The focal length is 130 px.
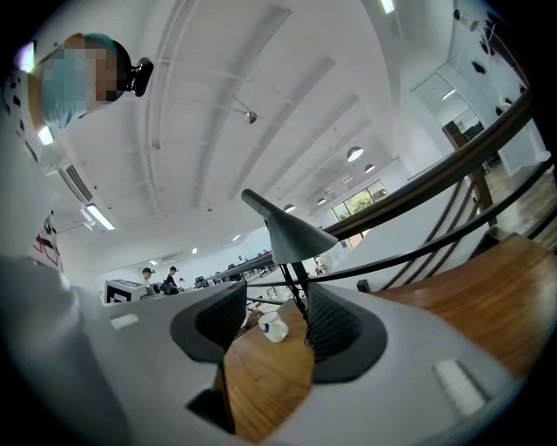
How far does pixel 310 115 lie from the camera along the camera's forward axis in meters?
3.18

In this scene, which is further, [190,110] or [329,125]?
[329,125]

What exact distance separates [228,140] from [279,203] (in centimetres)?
418.0

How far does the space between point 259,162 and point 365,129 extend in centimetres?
430.4

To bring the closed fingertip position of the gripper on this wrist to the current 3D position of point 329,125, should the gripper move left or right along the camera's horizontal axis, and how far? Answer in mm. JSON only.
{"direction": "right", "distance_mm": 1768}

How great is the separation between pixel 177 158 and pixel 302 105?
11.467 ft

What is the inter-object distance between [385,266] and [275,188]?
567.6 cm

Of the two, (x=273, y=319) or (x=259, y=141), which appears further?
(x=259, y=141)

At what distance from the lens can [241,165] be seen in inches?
162.47

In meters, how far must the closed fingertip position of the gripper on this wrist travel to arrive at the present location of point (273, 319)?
0.46

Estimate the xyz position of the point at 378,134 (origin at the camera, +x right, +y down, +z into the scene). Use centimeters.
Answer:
(426.4, -356.5, 408.2)

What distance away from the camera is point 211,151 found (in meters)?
2.96

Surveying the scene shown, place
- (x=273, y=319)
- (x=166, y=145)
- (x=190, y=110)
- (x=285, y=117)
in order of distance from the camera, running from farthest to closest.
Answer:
1. (x=285, y=117)
2. (x=166, y=145)
3. (x=190, y=110)
4. (x=273, y=319)

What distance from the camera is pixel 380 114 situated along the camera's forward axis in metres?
2.88

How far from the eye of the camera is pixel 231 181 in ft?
15.17

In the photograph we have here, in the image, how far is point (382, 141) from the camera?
4.34 m

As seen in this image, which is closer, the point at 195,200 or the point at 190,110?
the point at 190,110

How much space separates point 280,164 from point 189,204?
12.608ft

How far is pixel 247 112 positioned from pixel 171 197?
3.60 metres

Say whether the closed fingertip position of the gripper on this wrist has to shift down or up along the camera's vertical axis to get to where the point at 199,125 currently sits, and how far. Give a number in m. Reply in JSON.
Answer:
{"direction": "up", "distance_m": 2.114}

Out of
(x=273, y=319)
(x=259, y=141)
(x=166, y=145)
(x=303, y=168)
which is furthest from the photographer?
(x=303, y=168)

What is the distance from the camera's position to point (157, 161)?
231.5 cm

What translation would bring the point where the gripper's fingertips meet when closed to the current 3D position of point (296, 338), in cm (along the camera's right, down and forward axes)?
(8.5, 39.6, 29.1)

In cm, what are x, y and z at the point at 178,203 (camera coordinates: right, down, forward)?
(-347.1, -60.1, 408.6)

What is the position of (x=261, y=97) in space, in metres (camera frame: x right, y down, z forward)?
(-0.317, -2.736, 2.313)

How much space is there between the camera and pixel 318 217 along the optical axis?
7423mm

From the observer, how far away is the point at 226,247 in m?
6.63
